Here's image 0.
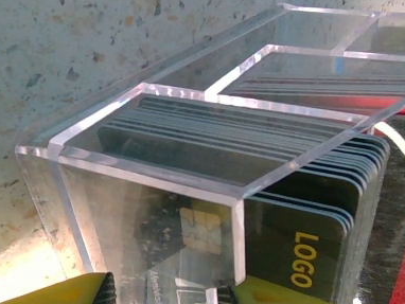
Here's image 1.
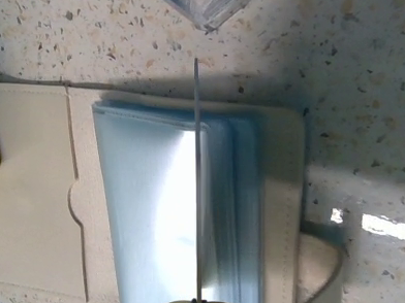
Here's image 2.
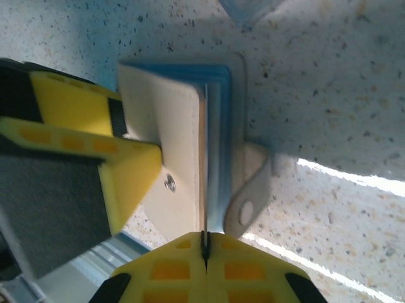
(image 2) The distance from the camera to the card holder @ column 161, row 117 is 0.109 m.
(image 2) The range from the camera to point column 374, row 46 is 0.083 m.
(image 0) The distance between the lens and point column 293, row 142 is 0.079 m.
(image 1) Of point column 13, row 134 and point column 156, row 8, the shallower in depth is point column 156, row 8.
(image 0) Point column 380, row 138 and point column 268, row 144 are 0.024 m apart.
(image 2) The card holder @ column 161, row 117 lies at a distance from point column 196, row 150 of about 0.026 m.
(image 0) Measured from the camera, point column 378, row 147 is 0.082 m away.
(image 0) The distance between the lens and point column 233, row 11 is 0.120 m.
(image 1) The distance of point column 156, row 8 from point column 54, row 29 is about 0.052 m.
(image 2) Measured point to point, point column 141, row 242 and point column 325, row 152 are 0.195 m apart.
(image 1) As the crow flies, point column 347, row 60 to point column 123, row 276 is 0.119 m.
